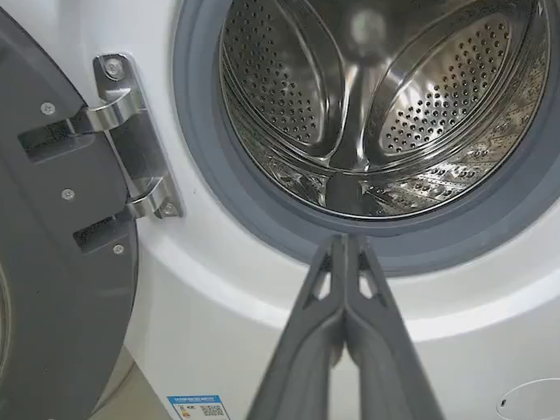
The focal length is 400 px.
The spot at column 101, row 294 is at a depth of 33.6 cm.
For the spot at column 429, row 240 versus the spot at column 131, row 214, the deeper object is the spot at column 429, row 240.
Of the two, the spot at column 65, row 280 and the spot at column 469, row 264, the one nearest the camera is the spot at column 65, row 280.
